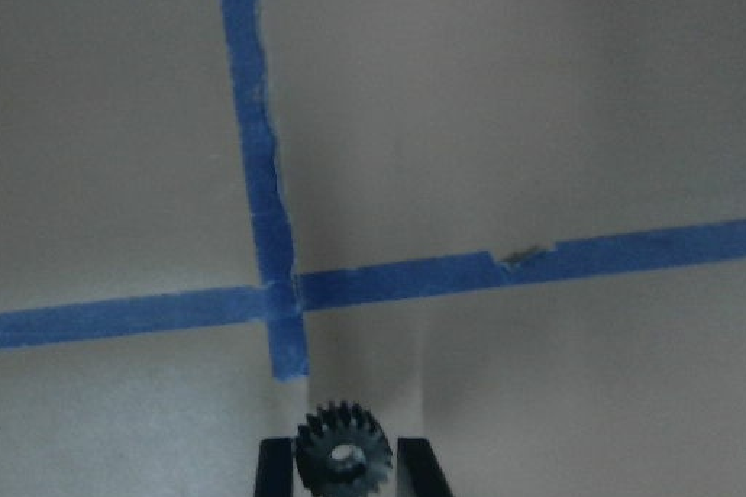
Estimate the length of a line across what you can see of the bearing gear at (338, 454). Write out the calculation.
Real size: about 2.2 cm
Opposite edges: (300, 473), (383, 432)
Size in the image = sqrt((383 - 300)^2 + (473 - 432)^2) = 93 px
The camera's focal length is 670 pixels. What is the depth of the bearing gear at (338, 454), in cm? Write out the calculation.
Depth = focal length * real size / size in the image = 670 * 2.2 / 93 = 15.8 cm
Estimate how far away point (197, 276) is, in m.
0.178
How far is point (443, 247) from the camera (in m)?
0.173
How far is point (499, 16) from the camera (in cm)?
16.5
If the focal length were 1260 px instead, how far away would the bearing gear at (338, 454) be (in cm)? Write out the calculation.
Depth = focal length * real size / size in the image = 1260 * 2.2 / 93 = 29.8 cm
